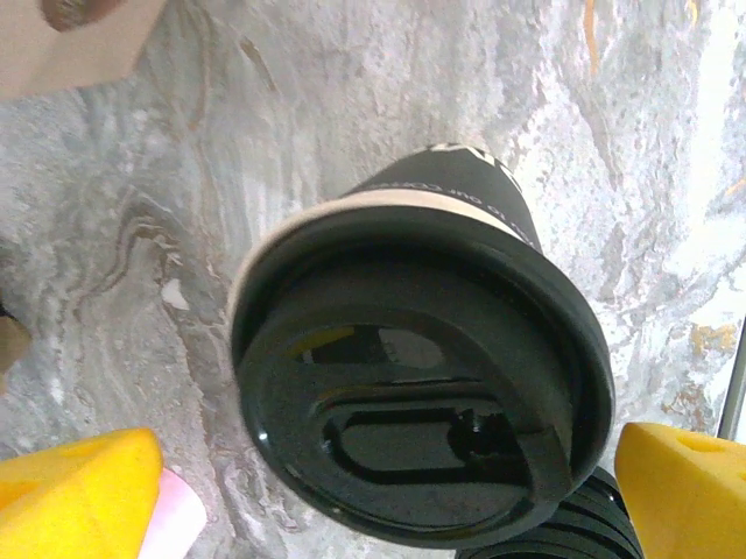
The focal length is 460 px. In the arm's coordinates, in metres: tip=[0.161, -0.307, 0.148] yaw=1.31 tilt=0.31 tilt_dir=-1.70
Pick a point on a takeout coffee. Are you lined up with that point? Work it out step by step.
Takeout coffee: at (420, 384)
Where the gripper would land: (389, 442)
Error right in the picture ≈ 0.006 m
Error up in the picture ≈ 0.016 m
Picture right, in the arm's axes = (cos(yaw), sin(yaw)) = (cos(1.31), sin(1.31)) = (0.258, 0.966)
Picture up, in the arm's axes = (-sin(yaw), cos(yaw)) = (-0.966, 0.258)
Move = error right · picture right + error up · picture up = 0.006 · (0.258, 0.966) + 0.016 · (-0.966, 0.258) = (-0.014, 0.010) m
Goal = tip + move = (0.161, -0.307) + (-0.014, 0.010) = (0.147, -0.297) m
Length of the move = √((-0.014)² + 0.010²) = 0.017 m
Lined up (within 0.02 m)? 0.017 < 0.02, so yes
